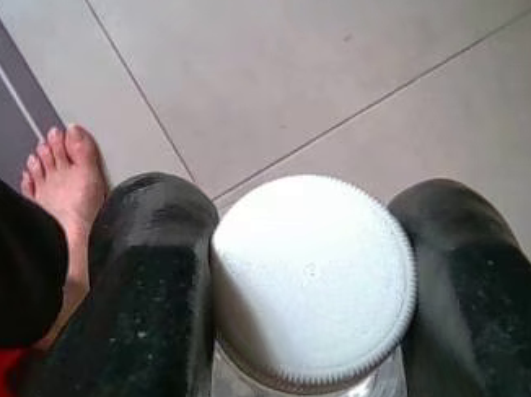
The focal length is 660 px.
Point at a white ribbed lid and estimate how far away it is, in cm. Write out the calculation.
Position in the image: (313, 280)
Edge pixels: (313, 176), (313, 392)
Apparent span = 392 - 176 = 216 px
Physical span: about 2.7 cm
Depth = focal length * physical span / apparent span = 660 * 2.7 / 216 = 8.3 cm
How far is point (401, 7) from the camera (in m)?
0.643
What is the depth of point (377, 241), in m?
0.083
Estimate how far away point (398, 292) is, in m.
0.080
